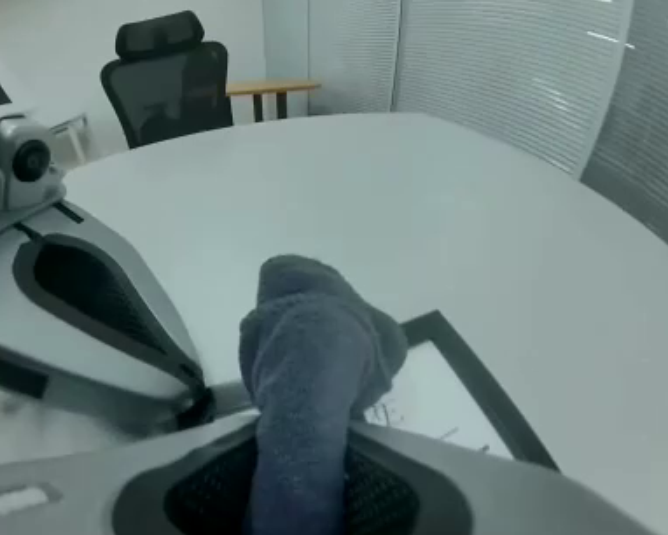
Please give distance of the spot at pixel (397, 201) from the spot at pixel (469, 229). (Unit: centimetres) Approx. 8.0 centimetres.
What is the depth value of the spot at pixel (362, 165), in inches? Approx. 14.5 inches.
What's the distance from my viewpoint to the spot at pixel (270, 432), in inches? Approx. 2.9 inches.
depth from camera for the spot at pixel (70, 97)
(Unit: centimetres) Approx. 190.2 centimetres.
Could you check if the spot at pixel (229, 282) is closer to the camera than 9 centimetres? No.
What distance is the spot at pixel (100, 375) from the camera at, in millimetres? Approx. 61 millimetres.
